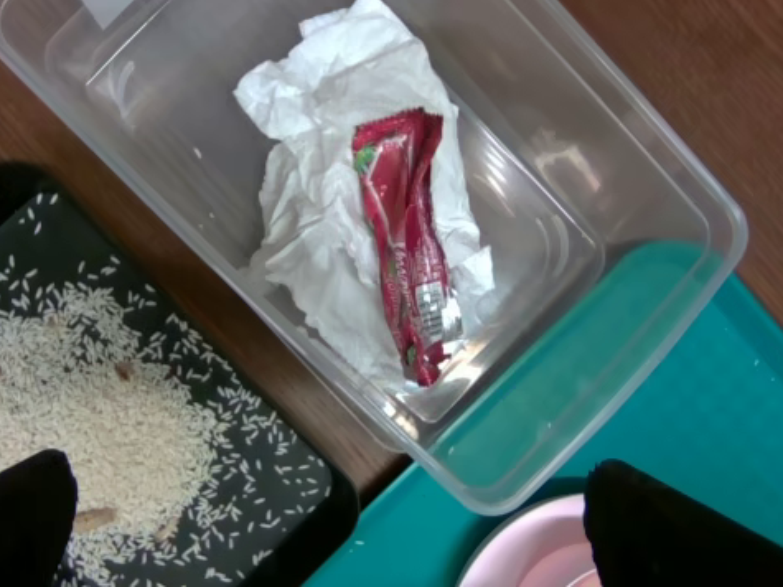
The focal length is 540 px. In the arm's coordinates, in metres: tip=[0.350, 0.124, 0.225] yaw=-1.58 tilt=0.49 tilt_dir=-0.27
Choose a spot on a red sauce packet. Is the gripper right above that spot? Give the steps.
Red sauce packet: pixel (394, 140)
Where the gripper would land: (280, 352)
Gap right in the image ~ 0.055 m
Gap up in the image ~ 0.113 m
Image right, in the arm's axes = (cos(yaw), sin(yaw)) = (cos(-1.58), sin(-1.58)) = (-0.009, -1.000)
Image up, in the arm's axes = (-sin(yaw), cos(yaw)) = (1.000, -0.009)
Move = gap right * image right + gap up * image up = 0.055 * (-0.009, -1.000) + 0.113 * (1.000, -0.009) = (0.113, -0.056) m
New position = tip + move = (0.350, 0.124) + (0.113, -0.056) = (0.463, 0.068) m
Distance to move = sqrt(0.113**2 + (-0.056)**2) = 0.126 m
Lined up (within 0.02 m)? 0.126 >= 0.02, so no
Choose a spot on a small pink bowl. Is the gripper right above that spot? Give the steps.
Small pink bowl: pixel (534, 554)
Where the gripper would land: (280, 352)
Gap right in the image ~ 0.159 m
Gap up in the image ~ -0.127 m
Image right, in the arm's axes = (cos(yaw), sin(yaw)) = (cos(-1.58), sin(-1.58)) = (-0.009, -1.000)
Image up, in the arm's axes = (-sin(yaw), cos(yaw)) = (1.000, -0.009)
Move = gap right * image right + gap up * image up = 0.159 * (-0.009, -1.000) + (-0.127) * (1.000, -0.009) = (-0.128, -0.158) m
New position = tip + move = (0.350, 0.124) + (-0.128, -0.158) = (0.222, -0.034) m
Distance to move = sqrt((-0.128)**2 + (-0.158)**2) = 0.203 m
Lined up (within 0.02 m)? 0.203 >= 0.02, so no
